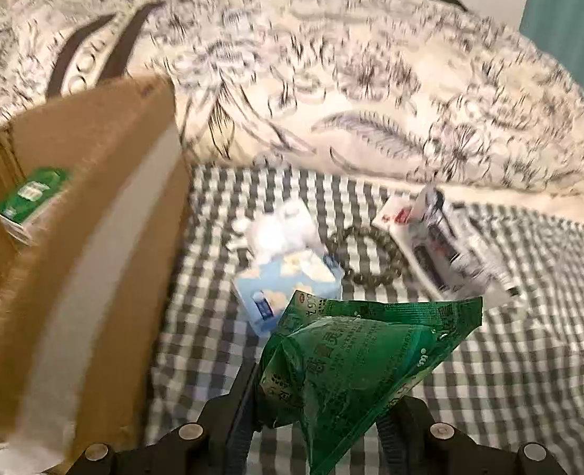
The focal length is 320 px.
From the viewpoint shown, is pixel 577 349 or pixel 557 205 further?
pixel 557 205

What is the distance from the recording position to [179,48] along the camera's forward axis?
0.361m

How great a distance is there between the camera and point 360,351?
0.279ft

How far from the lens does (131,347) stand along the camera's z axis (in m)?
0.152

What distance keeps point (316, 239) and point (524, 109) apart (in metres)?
0.398

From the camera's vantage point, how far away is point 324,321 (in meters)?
0.107

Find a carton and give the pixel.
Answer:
(31, 201)

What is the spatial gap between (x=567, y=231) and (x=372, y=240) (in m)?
0.292

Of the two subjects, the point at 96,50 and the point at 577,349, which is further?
the point at 96,50

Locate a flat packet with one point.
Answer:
(448, 249)

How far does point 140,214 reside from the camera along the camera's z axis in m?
0.176

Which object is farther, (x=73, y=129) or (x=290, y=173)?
(x=290, y=173)

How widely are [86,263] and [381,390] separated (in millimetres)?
122

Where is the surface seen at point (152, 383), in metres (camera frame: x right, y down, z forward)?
(-0.094, 0.092, 0.184)

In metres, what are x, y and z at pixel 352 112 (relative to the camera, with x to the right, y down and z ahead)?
(0.065, -0.144, 0.345)

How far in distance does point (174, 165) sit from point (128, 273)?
0.113 metres

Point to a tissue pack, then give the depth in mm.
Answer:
(283, 275), 240 mm

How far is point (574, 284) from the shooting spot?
261 millimetres

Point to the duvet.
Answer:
[327,74]

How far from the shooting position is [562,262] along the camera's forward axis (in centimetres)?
28.1

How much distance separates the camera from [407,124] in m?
0.355

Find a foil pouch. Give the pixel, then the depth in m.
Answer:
(353, 365), 0.084 m

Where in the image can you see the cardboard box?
(78, 243)
